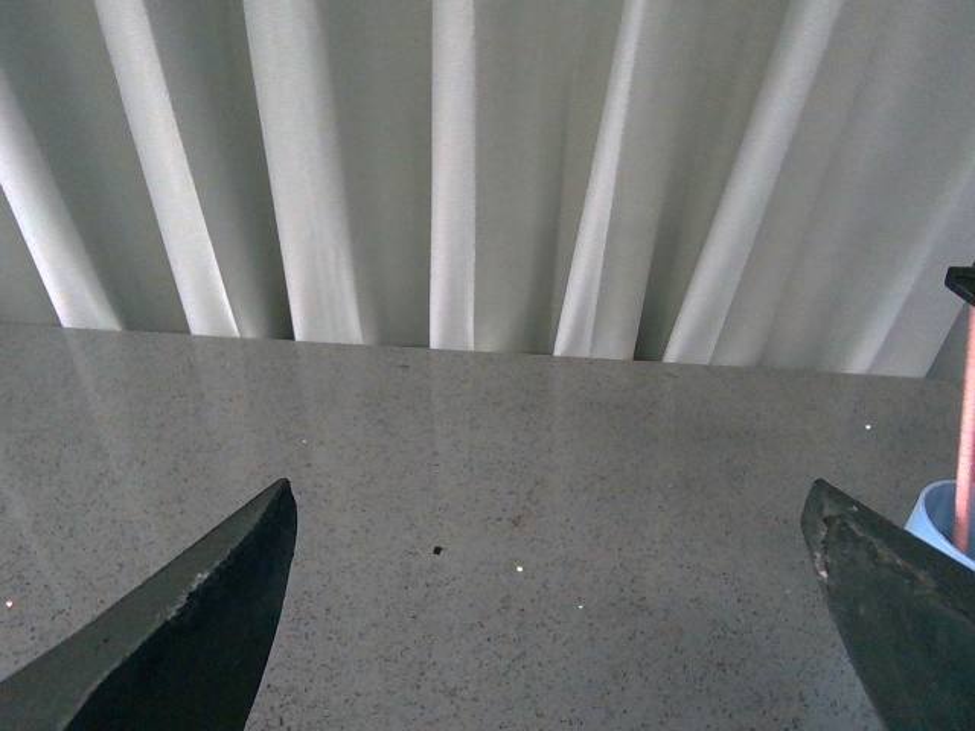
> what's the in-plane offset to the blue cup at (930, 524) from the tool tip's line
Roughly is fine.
Right 0.23 m; down 0.16 m
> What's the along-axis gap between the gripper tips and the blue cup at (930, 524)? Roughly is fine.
0.16 m
